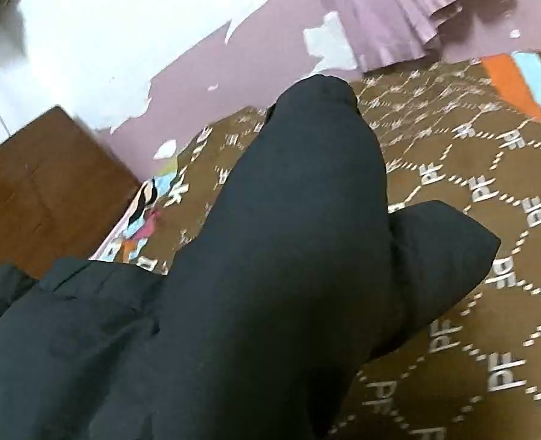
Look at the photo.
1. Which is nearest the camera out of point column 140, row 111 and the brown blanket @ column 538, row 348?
the brown blanket @ column 538, row 348
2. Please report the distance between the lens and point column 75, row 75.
roughly 1171 mm
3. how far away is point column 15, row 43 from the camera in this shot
roughly 1110 mm
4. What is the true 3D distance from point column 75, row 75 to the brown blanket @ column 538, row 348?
roughly 1461 mm
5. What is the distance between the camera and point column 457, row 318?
roughly 253 mm
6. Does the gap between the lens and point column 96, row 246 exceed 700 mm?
yes
